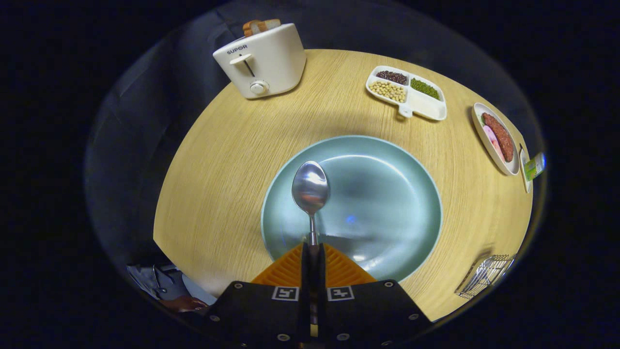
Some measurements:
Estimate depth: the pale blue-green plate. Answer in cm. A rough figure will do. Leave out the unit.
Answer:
17
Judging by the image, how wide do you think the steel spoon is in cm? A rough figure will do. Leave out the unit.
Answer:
5
